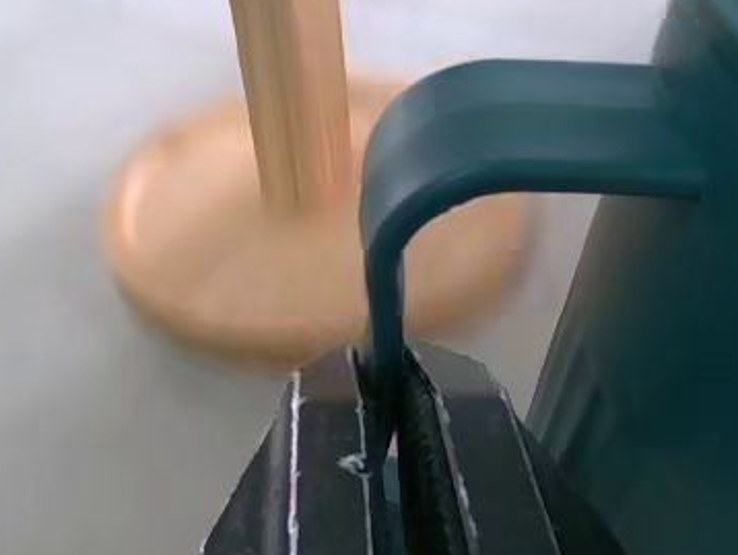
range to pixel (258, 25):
7.4 inches
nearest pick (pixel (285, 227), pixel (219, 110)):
pixel (285, 227)
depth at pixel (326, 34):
7.7 inches
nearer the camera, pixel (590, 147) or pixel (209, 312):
pixel (590, 147)
